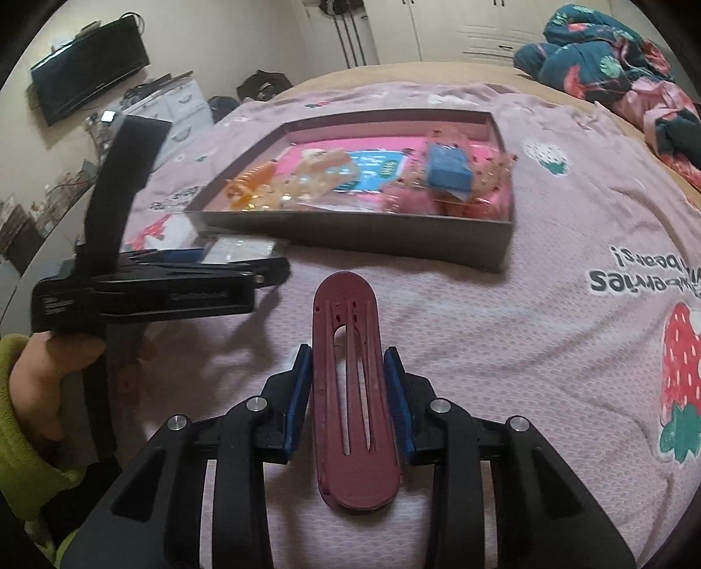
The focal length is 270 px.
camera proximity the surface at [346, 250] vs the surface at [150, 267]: The surface at [150, 267]
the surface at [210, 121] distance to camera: 1283 millimetres
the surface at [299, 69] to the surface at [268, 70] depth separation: 374 millimetres
